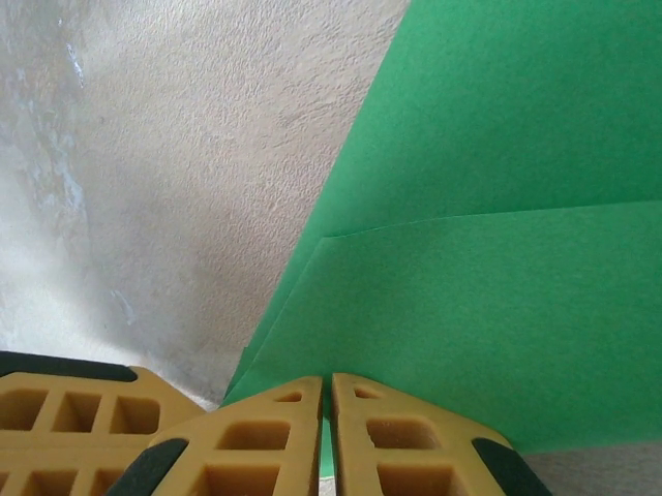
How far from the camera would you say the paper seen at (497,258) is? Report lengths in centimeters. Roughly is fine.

6 centimeters.

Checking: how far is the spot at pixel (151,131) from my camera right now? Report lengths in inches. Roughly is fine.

4 inches.

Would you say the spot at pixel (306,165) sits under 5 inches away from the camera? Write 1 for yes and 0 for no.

1

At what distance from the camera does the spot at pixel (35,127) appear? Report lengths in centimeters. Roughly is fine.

14 centimeters.

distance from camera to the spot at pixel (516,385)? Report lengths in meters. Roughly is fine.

0.06 meters.

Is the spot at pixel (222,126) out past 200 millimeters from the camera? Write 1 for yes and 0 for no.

0

